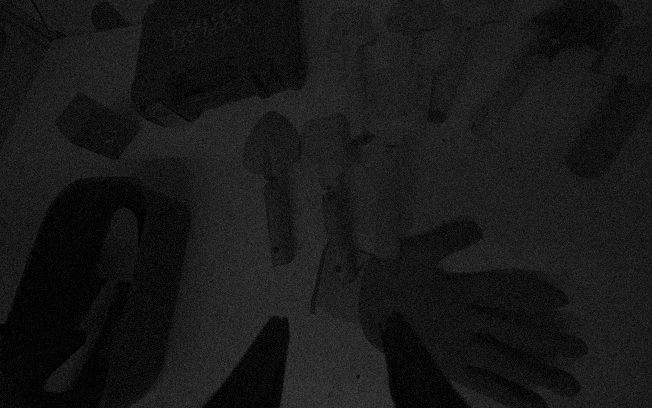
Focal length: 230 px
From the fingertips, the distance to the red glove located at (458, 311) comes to 16.3cm.
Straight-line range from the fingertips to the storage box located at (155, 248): 24.8cm.
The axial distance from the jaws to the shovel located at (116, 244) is 18.7cm.
